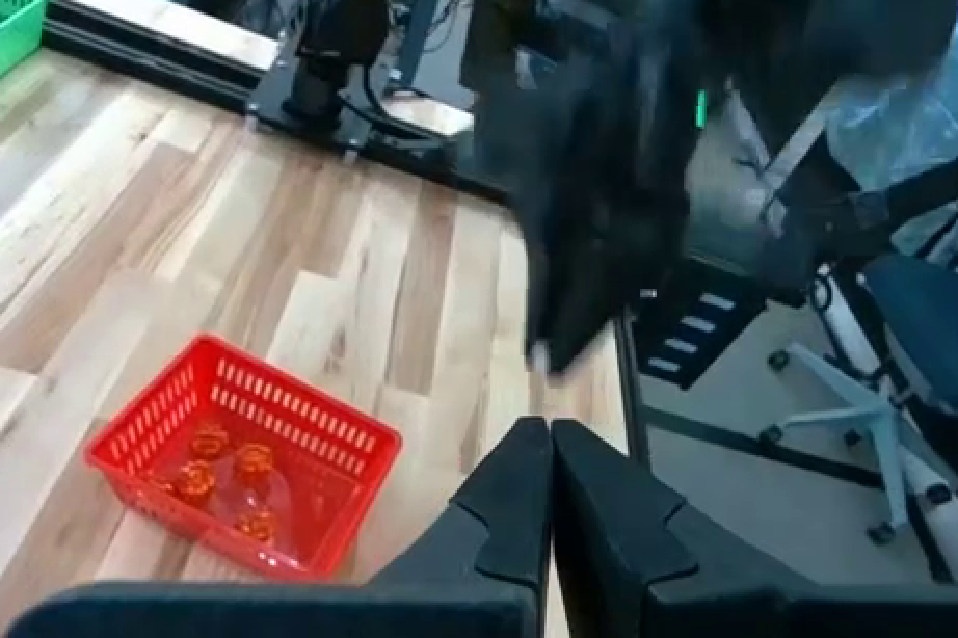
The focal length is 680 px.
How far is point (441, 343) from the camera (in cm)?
59.5
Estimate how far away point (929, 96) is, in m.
2.30
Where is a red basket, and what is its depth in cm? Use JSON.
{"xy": [215, 389], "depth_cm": 46.0}
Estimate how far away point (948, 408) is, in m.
1.63
